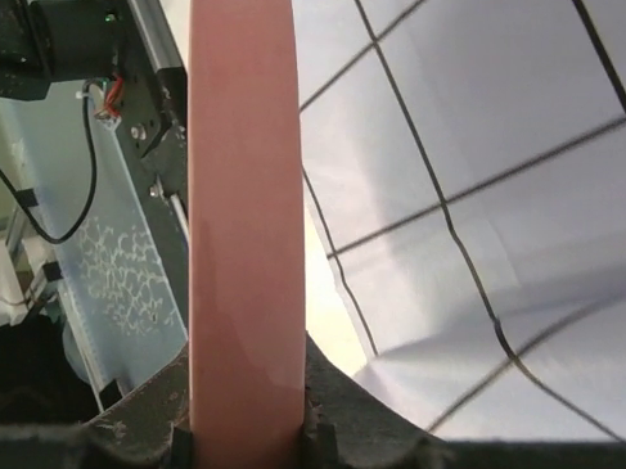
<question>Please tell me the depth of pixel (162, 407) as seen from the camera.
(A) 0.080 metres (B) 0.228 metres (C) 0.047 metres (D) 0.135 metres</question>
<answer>(A)</answer>
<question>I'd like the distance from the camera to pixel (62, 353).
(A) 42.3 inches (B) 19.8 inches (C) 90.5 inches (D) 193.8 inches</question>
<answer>(A)</answer>
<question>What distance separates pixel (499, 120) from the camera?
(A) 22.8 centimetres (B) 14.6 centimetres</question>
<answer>(A)</answer>
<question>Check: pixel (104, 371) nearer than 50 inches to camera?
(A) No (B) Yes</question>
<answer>(B)</answer>
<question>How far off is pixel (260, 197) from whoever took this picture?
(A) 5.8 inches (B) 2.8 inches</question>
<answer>(B)</answer>
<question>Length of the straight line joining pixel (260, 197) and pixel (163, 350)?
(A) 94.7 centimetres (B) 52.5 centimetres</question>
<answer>(B)</answer>
